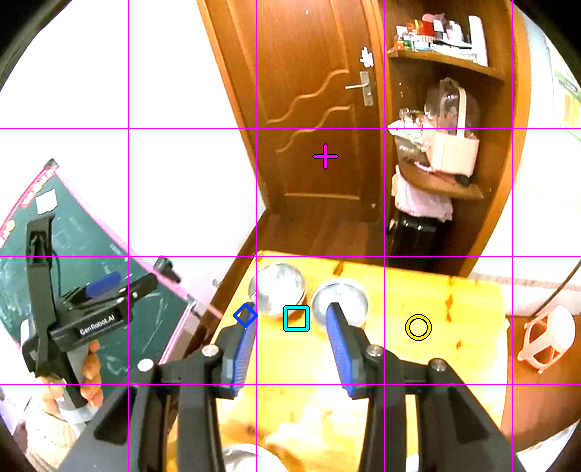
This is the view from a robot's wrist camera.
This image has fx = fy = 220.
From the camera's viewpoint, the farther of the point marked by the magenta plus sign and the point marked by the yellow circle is the point marked by the magenta plus sign.
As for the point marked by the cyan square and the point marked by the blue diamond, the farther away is the point marked by the cyan square.
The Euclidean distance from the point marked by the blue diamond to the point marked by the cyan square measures 37.2 centimetres.
